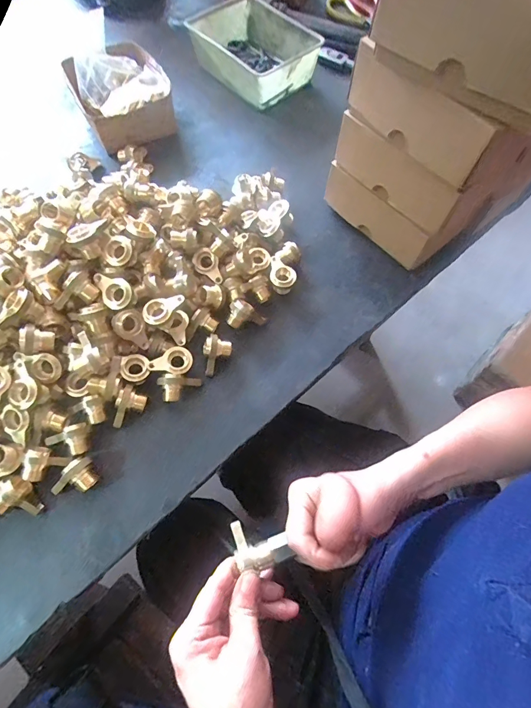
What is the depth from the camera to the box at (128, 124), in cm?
58.0
